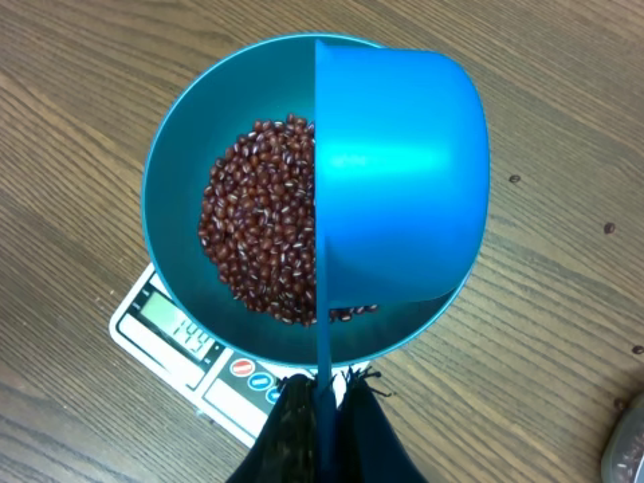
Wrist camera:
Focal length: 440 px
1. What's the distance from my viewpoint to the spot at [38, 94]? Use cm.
I'd say 33.5cm.
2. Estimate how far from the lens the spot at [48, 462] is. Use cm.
About 29.3cm.
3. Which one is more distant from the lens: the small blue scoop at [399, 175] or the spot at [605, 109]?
Farther: the spot at [605, 109]
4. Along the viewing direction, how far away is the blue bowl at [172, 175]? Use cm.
It's roughly 23.4cm from the lens.
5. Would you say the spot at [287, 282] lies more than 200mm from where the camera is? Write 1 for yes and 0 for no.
1
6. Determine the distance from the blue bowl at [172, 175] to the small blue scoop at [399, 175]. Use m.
0.171m or so.
